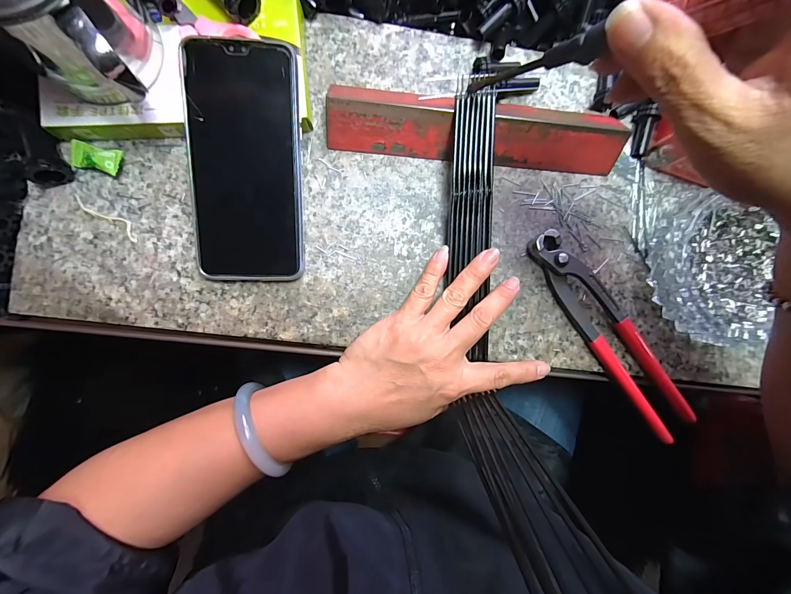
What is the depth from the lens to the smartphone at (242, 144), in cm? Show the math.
Edge pixels: (238, 39), (248, 279)
Real size across the view ≈ 16.8 cm
Size in pixels = √((248 − 238)² + (279 − 39)²) = 240 px
Focal length ≈ 340 px
Depth = focal length × real size / size in pixels = 340 × 16.8 / 240 = 23.8 cm
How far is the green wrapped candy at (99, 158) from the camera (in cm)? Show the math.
Edge pixels: (69, 152), (122, 165)
Real size across the view ≈ 3.9 cm
Size in pixels = √((122 − 69)² + (165 − 152)²) = 55 px
Depth = focal length × real size / size in pixels = 340 × 3.9 / 55 = 24.1 cm
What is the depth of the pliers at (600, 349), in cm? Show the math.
Edge pixels: (529, 241), (673, 440)
Real size across the view ≈ 20.0 cm
Size in pixels = √((673 − 529)² + (440 − 241)²) = 246 px
Depth = focal length × real size / size in pixels = 340 × 20.0 / 246 = 27.6 cm
